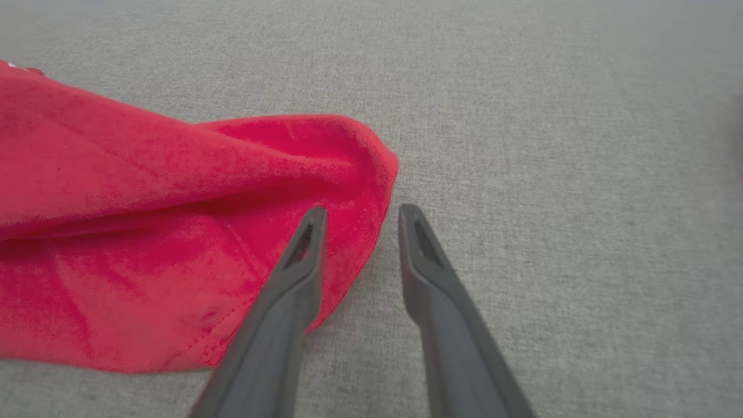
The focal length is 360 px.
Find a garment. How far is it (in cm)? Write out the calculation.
Location: (98, 216)
Endpoints: (116, 370), (145, 111)
Size in pixels = √((145 − 116)² + (370 − 111)²) = 261 px
Real size ≈ 8.3 cm
Distance = focal length × real size ÷ size in pixels = 360 × 8.3 ÷ 261 = 11.4 cm
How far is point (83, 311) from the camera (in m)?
0.117
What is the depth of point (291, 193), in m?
0.129
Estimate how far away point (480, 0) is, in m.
0.262
